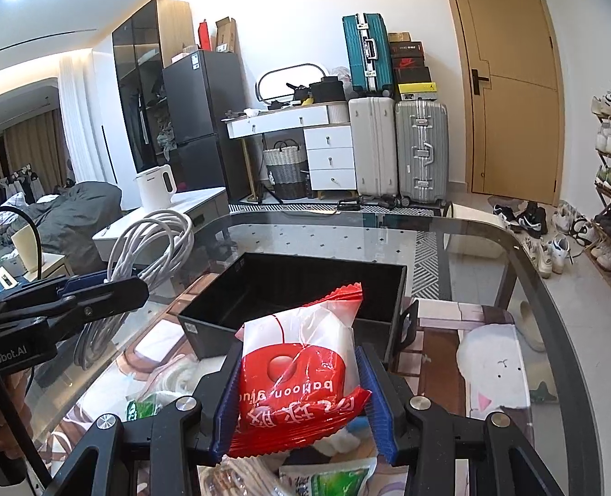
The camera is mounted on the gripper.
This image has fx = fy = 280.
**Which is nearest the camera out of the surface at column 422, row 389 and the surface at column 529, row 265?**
That would be the surface at column 422, row 389.

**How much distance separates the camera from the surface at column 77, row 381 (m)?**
The depth is 0.23 m.

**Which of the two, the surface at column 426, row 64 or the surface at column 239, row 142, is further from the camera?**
The surface at column 239, row 142 is deeper.

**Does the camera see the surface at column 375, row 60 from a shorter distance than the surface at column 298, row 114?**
Yes

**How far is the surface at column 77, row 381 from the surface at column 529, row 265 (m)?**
Just about 0.66 m.

